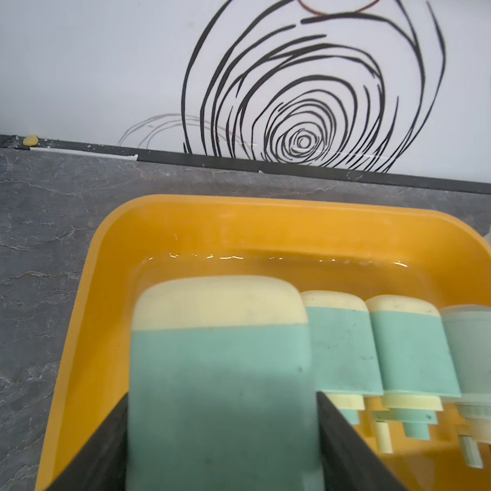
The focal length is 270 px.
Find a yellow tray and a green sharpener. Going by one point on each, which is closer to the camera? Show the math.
Yellow tray: at (257, 217), depth: about 25.5 cm
Green sharpener: at (218, 361), depth: about 7.6 cm
Compare the depths: 7.6 < 25.5
Closer to the camera: green sharpener
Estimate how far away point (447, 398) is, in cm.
18.1
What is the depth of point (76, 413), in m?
0.170
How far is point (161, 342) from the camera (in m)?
0.077
